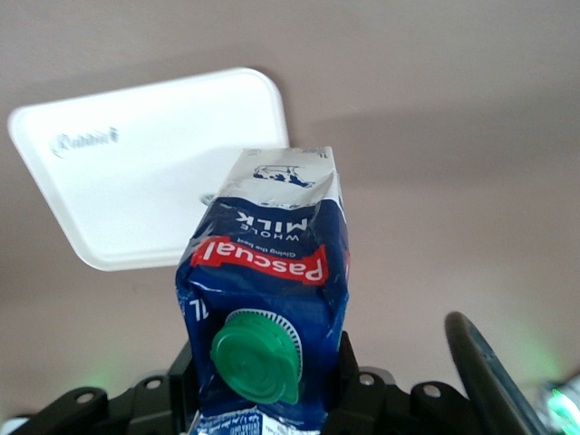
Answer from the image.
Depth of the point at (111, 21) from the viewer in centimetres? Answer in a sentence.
I'd say 33.4 cm.

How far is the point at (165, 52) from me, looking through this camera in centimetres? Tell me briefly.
Depth: 34.4 cm.

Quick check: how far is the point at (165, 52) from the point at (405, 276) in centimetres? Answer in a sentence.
My estimate is 38.2 cm.

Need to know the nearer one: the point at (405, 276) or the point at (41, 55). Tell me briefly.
the point at (41, 55)

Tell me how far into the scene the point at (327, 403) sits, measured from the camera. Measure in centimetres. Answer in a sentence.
That's 12.3 cm.

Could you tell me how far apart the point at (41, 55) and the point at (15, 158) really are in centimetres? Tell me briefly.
~13.0 cm

